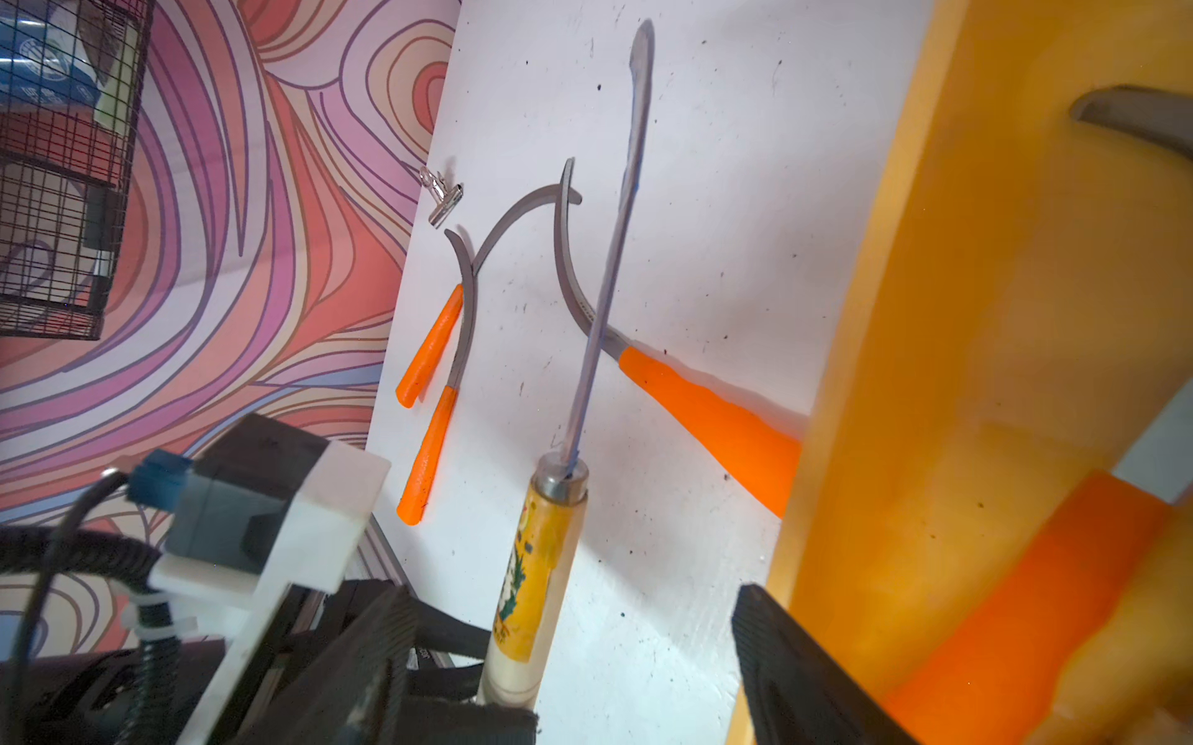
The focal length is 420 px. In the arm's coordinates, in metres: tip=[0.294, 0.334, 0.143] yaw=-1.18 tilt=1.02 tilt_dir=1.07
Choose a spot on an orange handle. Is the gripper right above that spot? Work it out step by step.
Orange handle: pixel (424, 363)
Going straight down, the gripper lands at: (793, 555)
Gap right in the image ≈ -0.350 m
Gap up in the image ≈ 0.148 m
Image right, in the arm's axes = (cos(yaw), sin(yaw)) = (cos(-1.18), sin(-1.18)) = (0.381, -0.925)
Image up, in the arm's axes = (-sin(yaw), cos(yaw)) = (0.925, 0.381)
Move = gap right * image right + gap up * image up = -0.350 * (0.381, -0.925) + 0.148 * (0.925, 0.381) = (0.004, 0.380) m
Target = tip + move = (0.294, 0.334) + (0.004, 0.380) = (0.298, 0.714) m
Length of the move = sqrt(0.004^2 + 0.380^2) = 0.380 m
Lined up (within 0.02 m)? 0.380 >= 0.02, so no
